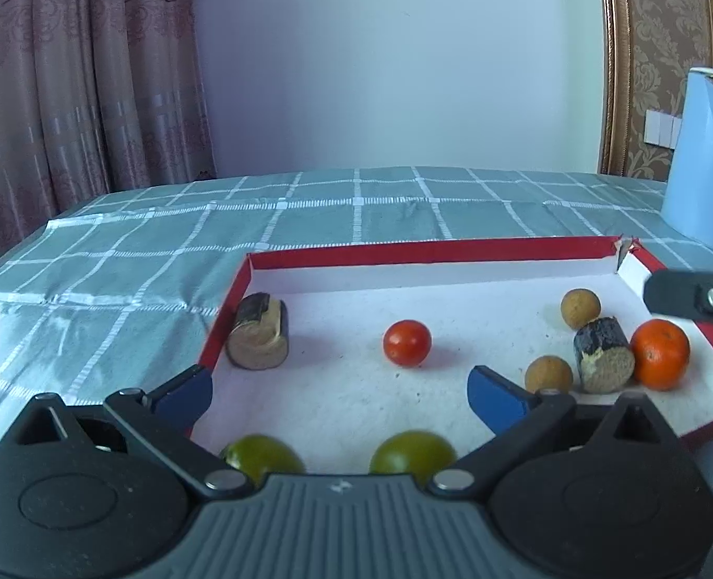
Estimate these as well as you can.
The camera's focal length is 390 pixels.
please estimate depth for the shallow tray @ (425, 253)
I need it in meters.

0.281 metres.

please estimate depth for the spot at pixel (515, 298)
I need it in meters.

0.269 metres.

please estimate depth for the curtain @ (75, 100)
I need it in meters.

0.639 metres.

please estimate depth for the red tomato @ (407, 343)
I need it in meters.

0.207 metres.

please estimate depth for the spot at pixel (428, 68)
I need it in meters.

0.936 metres.

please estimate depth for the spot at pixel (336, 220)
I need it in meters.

0.414 metres.

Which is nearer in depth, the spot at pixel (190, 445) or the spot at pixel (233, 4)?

The spot at pixel (190, 445).

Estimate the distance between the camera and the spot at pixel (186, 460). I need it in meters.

0.065 metres.

